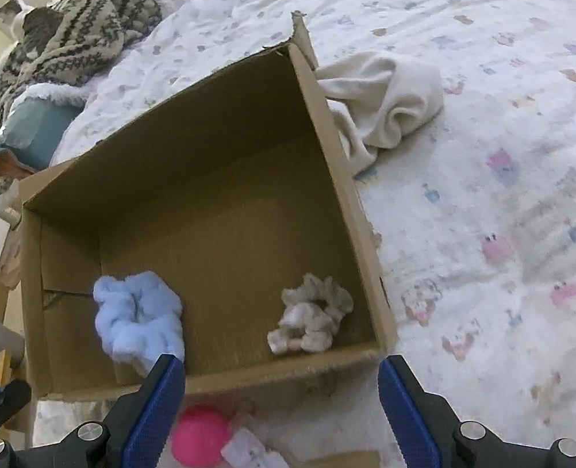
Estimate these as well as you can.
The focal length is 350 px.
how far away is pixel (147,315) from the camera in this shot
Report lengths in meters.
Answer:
It's about 0.264m away.
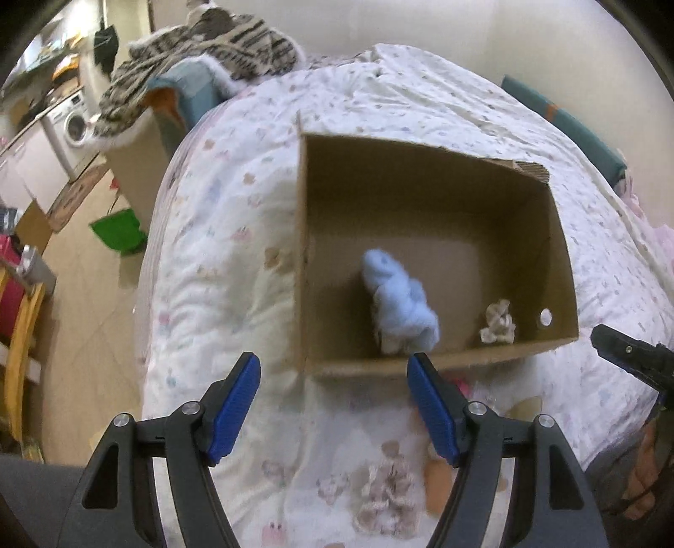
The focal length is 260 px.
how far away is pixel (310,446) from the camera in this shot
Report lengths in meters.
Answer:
It's about 0.190m away.
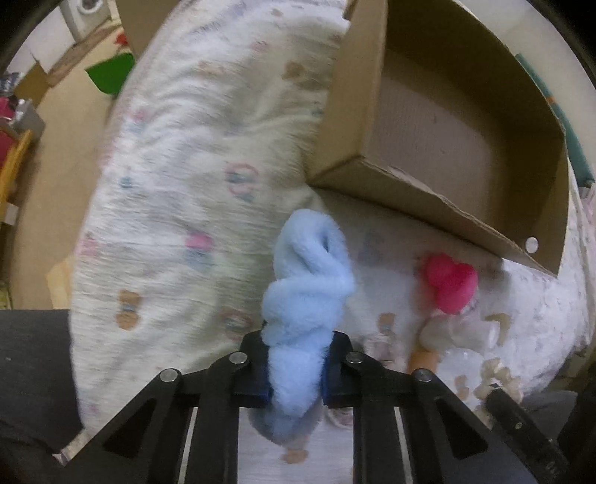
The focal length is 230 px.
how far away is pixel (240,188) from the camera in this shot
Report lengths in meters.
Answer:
It's about 0.142m away.
